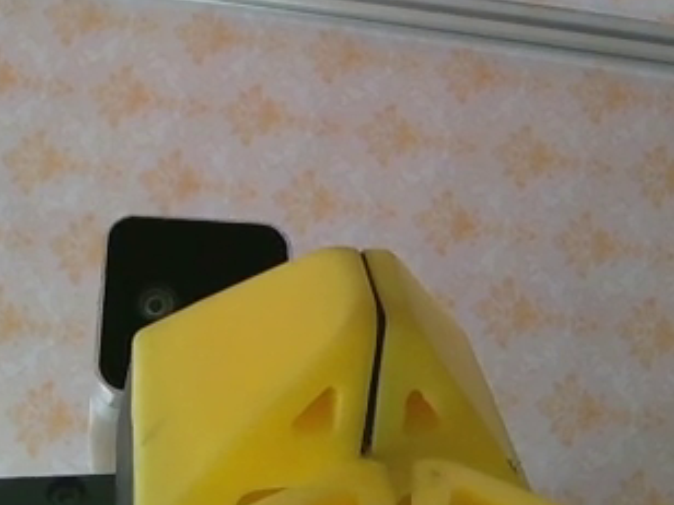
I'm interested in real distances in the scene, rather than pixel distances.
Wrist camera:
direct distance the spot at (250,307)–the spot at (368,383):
0.020 m
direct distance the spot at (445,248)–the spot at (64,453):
0.353 m
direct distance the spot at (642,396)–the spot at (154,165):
0.463 m
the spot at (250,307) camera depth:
0.106 m
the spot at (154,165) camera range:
0.766 m
